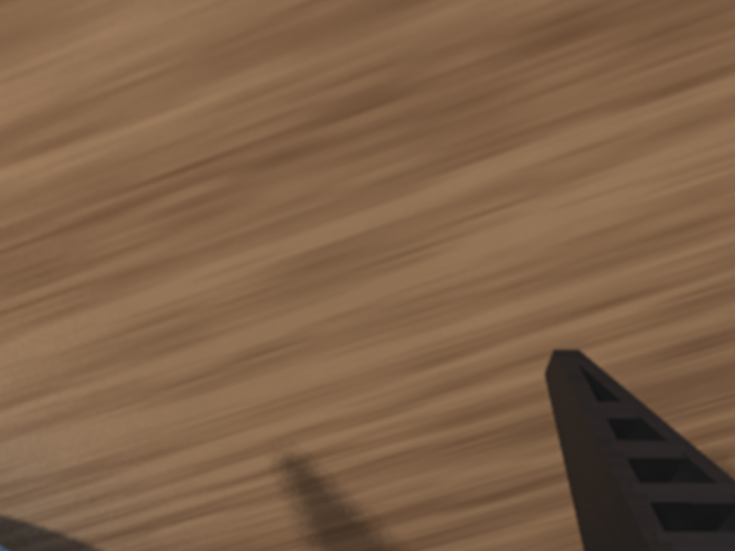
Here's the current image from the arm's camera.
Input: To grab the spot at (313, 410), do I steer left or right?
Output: Right.
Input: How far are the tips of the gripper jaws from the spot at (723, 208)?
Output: 14.4 cm.
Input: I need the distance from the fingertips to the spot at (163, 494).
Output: 13.1 cm.
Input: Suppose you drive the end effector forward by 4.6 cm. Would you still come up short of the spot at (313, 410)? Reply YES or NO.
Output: YES.
